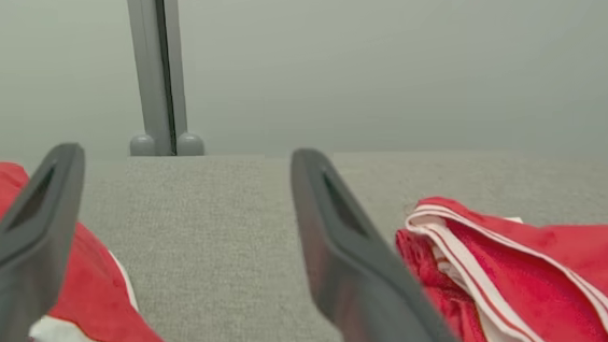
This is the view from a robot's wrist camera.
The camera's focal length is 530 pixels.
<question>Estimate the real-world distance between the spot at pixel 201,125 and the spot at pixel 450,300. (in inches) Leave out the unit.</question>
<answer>20</answer>
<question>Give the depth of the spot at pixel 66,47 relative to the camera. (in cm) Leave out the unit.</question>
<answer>66</answer>
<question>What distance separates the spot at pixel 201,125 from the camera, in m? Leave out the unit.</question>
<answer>0.74</answer>
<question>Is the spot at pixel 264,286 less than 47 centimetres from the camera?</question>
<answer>Yes</answer>
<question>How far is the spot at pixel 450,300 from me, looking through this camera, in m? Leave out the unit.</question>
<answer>0.30</answer>
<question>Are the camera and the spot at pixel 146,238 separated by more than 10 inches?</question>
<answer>Yes</answer>
